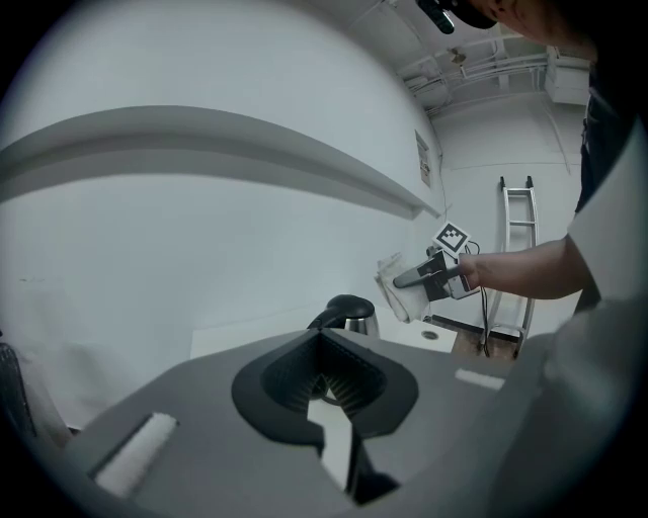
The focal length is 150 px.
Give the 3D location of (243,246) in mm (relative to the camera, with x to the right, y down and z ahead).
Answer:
(-278, -43, 510)

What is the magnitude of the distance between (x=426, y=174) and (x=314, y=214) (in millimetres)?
1375

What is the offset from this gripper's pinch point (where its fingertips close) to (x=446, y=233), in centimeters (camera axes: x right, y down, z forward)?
(26.0, -10.8, 16.4)

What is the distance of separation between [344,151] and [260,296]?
26.39 inches

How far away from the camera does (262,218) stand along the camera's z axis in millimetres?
535

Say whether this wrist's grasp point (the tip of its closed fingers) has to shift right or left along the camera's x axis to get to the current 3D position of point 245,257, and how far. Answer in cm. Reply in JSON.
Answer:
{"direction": "left", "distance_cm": 28.3}

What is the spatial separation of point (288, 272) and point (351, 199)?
0.509 meters

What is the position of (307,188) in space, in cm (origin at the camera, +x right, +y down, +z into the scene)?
(-6.2, -30.1, 62.4)

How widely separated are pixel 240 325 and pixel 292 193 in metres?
0.556

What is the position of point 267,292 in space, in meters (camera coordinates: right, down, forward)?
(-0.216, 0.139, 0.588)

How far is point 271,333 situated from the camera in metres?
0.485

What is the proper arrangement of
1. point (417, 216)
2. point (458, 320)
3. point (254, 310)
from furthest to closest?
point (458, 320), point (417, 216), point (254, 310)

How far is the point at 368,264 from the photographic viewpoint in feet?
3.102

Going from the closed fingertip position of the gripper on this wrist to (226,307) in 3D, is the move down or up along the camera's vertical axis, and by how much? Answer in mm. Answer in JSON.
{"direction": "down", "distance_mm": 127}

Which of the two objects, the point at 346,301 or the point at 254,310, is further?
the point at 254,310

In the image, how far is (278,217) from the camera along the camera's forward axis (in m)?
0.570

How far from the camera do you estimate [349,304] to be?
25.4 centimetres

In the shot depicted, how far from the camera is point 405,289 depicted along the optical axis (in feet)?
1.016

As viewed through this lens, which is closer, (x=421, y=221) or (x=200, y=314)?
(x=200, y=314)

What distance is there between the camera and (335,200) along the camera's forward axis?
72.3 cm

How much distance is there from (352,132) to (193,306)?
93.5cm

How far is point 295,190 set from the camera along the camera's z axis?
593 mm

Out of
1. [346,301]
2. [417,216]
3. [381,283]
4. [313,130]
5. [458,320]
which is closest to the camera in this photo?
[346,301]

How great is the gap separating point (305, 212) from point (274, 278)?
30.4cm

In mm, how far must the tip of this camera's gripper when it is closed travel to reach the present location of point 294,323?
505

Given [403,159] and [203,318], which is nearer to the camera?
[203,318]

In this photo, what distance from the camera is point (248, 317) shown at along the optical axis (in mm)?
551
